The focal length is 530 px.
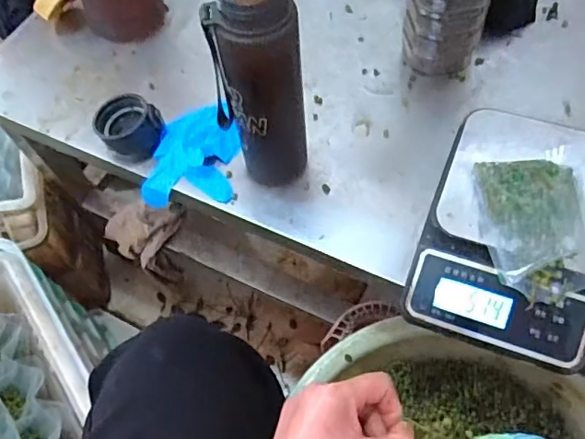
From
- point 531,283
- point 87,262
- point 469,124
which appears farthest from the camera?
point 87,262

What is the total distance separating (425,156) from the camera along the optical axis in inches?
21.37

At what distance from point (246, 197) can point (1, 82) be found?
344mm

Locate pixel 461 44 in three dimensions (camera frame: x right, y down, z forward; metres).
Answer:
(0.174, -0.179, 0.560)

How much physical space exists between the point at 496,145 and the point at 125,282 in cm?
75.2

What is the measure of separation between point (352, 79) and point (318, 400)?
37.8 centimetres

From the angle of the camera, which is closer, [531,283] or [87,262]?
[531,283]

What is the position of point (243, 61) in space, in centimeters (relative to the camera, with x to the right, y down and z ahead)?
(-3.6, -11.9, 41.4)

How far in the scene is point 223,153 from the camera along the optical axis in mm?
558

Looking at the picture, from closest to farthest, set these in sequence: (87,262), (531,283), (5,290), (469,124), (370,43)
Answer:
(531,283) → (469,124) → (370,43) → (5,290) → (87,262)

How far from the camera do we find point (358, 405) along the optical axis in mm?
352

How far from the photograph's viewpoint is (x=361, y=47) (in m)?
0.631

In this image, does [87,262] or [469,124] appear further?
[87,262]

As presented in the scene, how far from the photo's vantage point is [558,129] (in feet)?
1.587

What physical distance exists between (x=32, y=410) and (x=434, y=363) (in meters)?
0.473

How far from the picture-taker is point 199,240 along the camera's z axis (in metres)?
0.786

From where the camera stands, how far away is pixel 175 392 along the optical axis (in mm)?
423

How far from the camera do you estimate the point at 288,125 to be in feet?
1.566

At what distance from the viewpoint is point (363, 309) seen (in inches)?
23.31

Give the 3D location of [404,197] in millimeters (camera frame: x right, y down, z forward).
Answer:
(110, -21, 520)

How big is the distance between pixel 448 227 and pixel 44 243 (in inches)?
23.55

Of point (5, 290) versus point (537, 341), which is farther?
point (5, 290)

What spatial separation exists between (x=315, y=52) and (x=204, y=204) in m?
0.226
